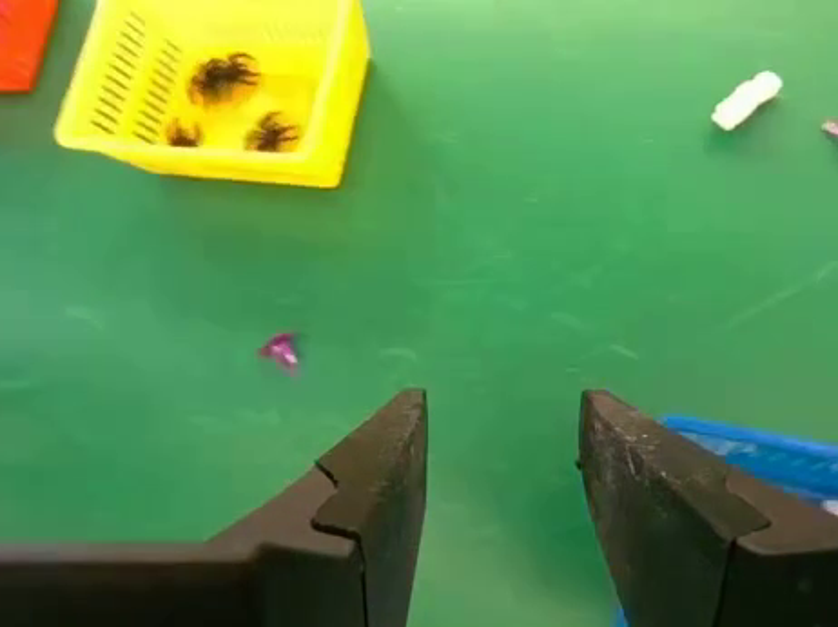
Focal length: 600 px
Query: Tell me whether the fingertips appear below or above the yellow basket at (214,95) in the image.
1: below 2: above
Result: 1
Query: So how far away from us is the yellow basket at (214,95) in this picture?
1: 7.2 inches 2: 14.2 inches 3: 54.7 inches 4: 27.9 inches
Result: 2
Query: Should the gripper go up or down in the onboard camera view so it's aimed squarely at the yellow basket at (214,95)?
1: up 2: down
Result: 1
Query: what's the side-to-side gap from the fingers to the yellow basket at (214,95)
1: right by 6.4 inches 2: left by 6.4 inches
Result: 2
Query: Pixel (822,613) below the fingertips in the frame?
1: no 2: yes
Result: 2
